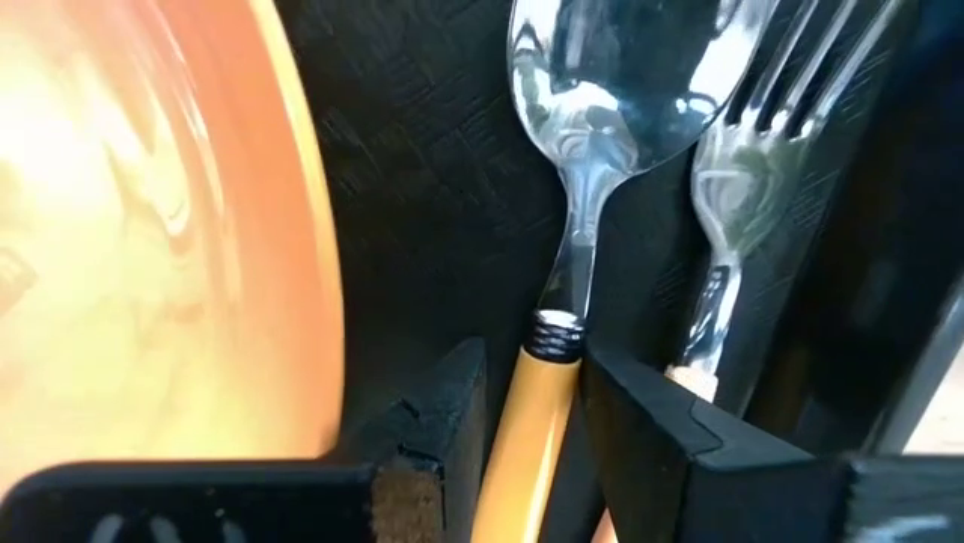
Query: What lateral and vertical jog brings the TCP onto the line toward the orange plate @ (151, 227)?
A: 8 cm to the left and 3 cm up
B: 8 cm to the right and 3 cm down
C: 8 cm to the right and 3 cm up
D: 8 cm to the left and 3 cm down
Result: A
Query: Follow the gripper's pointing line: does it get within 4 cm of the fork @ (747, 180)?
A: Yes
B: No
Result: B
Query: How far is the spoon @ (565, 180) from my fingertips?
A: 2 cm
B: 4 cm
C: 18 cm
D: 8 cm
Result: B
